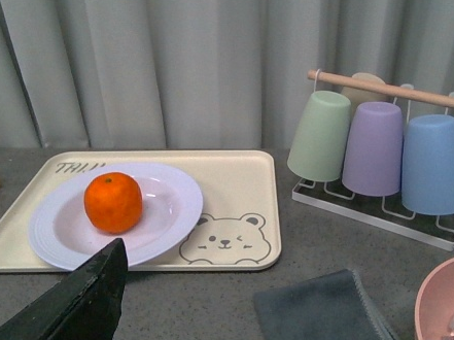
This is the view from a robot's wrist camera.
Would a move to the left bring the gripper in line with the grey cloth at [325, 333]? Nope
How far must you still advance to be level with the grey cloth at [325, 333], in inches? Roughly 7.5 inches
